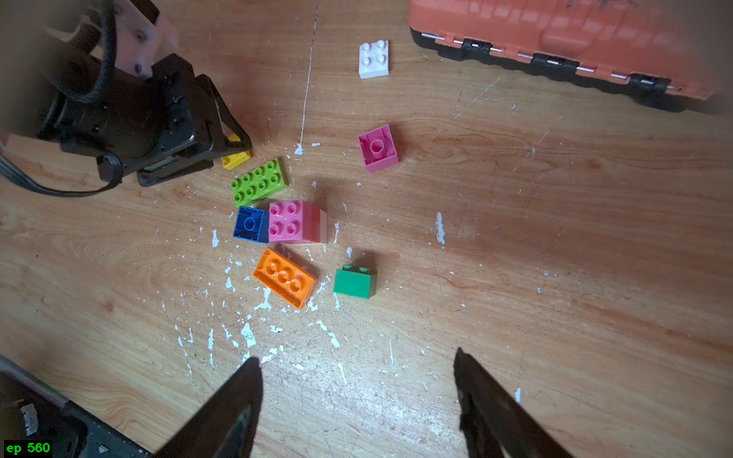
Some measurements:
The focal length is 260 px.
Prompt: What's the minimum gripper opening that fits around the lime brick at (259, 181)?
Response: About 1.4 inches, judging by the image.

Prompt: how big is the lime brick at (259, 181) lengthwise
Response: Probably 2.4 inches.

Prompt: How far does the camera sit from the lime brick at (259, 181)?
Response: 11.4 inches, roughly.

